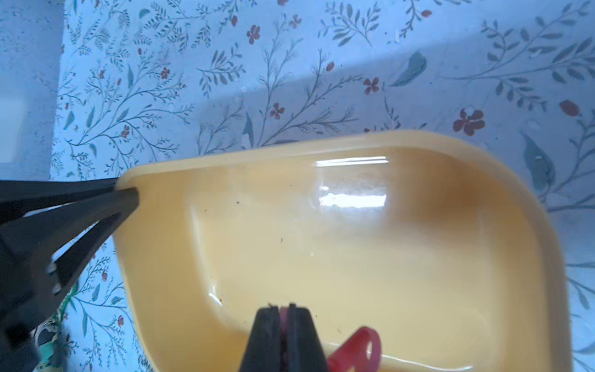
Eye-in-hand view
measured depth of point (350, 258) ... 223 millimetres
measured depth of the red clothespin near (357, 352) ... 119 millimetres
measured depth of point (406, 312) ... 208 millimetres
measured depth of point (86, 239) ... 185 millimetres
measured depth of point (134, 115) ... 365 millimetres
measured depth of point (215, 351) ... 252 millimetres
